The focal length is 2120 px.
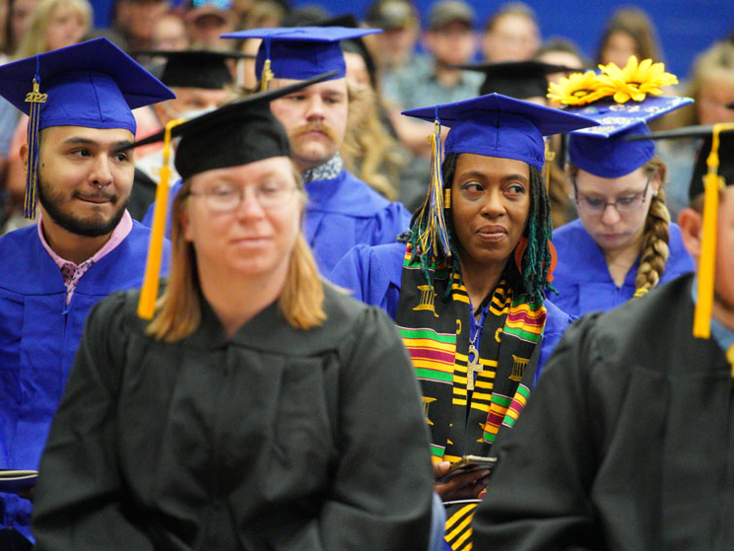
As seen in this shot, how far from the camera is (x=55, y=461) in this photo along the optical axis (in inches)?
190

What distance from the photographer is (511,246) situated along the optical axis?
679 cm

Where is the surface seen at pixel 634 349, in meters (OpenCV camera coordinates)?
(0.59, 0.16, 4.62)

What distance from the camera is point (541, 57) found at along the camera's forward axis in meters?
13.0

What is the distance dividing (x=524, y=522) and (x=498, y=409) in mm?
2005

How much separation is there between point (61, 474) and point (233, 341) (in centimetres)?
49

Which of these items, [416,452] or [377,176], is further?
[377,176]

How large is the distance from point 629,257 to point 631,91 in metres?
0.67

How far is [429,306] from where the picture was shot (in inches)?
263

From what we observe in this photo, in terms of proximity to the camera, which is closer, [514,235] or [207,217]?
[207,217]

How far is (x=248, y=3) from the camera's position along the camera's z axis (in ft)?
53.4

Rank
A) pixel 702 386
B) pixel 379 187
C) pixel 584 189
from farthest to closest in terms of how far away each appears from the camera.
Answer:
pixel 379 187
pixel 584 189
pixel 702 386

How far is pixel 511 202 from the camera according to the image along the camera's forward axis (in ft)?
22.1

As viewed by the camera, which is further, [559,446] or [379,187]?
[379,187]

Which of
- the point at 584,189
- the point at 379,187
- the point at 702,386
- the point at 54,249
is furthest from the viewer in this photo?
the point at 379,187

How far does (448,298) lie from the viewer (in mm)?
6742

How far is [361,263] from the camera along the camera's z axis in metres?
6.95

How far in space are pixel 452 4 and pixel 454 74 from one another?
0.80 meters

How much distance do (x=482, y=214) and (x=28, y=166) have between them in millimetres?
1444

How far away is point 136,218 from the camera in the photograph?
9797 mm

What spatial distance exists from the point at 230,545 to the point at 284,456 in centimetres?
23

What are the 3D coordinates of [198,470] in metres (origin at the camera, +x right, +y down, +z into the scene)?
(-0.38, 0.44, 4.76)

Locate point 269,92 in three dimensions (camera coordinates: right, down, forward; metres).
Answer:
(-0.22, -0.42, 4.81)
